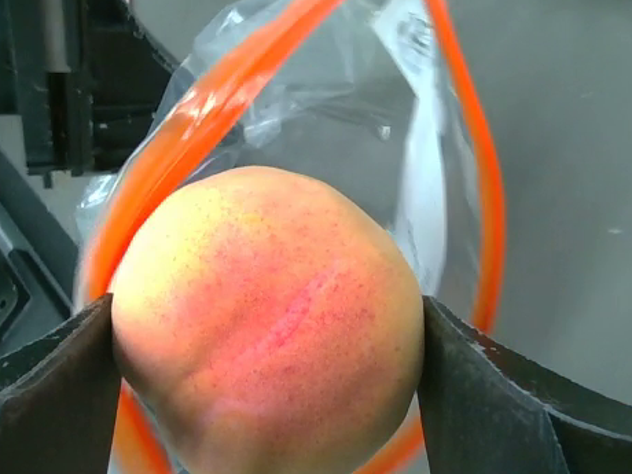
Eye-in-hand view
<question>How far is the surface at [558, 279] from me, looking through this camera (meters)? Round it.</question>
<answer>Roughly 0.24 m</answer>
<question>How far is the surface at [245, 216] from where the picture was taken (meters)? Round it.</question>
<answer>Roughly 0.11 m</answer>
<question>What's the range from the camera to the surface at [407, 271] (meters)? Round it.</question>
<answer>Roughly 0.12 m</answer>
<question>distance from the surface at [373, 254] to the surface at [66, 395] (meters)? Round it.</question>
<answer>Roughly 0.07 m</answer>
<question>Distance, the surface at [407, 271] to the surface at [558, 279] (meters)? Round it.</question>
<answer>Roughly 0.14 m</answer>
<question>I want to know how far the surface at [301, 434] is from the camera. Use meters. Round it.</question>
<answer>Roughly 0.11 m</answer>
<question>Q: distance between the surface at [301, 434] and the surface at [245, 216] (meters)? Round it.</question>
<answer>Roughly 0.05 m</answer>
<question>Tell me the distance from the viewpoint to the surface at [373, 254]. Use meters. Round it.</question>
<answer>Roughly 0.12 m</answer>
